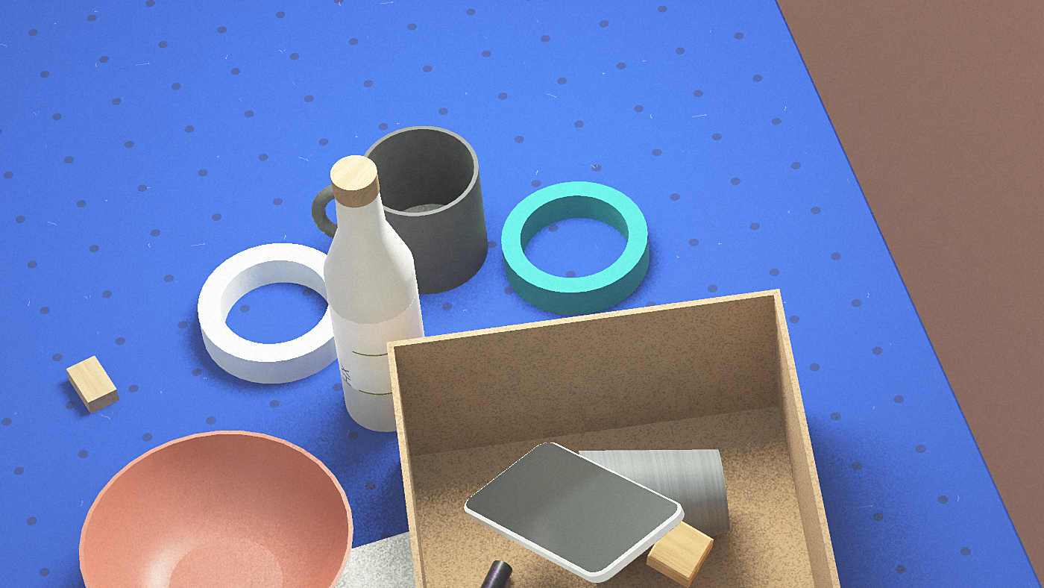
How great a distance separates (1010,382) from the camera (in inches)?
157.23

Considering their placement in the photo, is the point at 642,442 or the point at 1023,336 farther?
the point at 1023,336

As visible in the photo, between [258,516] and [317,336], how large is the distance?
0.147 m

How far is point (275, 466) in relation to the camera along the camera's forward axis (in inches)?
108.77

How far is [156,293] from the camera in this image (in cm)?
291.7

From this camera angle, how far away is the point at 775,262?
289.3 cm

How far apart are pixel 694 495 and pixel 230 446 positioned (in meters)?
0.317

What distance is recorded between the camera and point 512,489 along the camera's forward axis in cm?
268.3

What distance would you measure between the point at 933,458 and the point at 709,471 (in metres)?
0.173

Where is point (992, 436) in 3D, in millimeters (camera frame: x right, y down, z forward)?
(448, 135, 3953)

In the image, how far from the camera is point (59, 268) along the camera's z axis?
293.9 centimetres

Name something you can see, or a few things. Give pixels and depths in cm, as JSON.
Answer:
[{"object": "mug", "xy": [427, 204], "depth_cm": 294.6}]

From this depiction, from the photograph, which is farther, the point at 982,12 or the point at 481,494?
the point at 982,12

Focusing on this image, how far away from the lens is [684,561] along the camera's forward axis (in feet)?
8.697

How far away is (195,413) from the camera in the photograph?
9.333 feet

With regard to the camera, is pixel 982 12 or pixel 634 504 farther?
pixel 982 12

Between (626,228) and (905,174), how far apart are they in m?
1.311

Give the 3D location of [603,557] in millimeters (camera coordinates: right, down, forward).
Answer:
(51, 163, 2579)
